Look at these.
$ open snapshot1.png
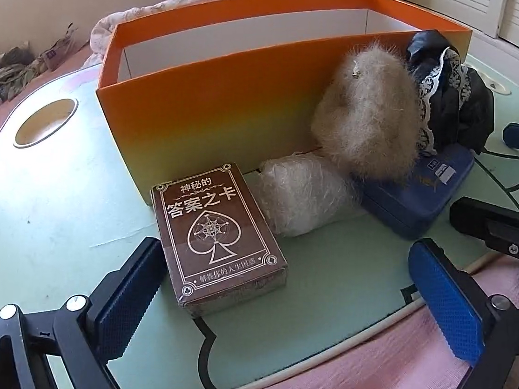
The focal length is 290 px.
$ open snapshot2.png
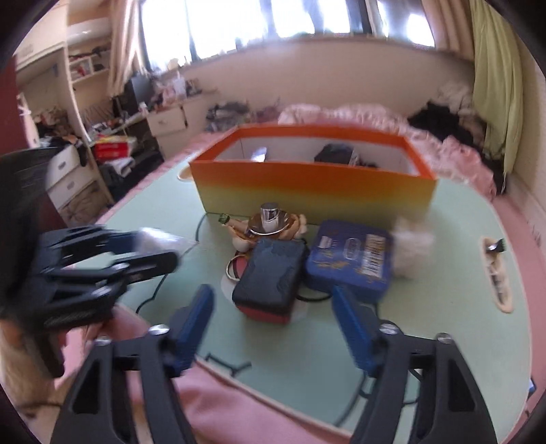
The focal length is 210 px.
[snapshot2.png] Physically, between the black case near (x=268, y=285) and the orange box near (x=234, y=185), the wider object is the orange box.
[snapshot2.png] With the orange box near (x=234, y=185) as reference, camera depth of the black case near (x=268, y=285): closer.
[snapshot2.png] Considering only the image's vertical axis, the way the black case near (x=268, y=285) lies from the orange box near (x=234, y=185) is down.
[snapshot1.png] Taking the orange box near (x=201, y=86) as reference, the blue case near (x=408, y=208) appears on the right side in the photo.
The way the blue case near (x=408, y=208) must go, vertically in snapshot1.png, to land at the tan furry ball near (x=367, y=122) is up.
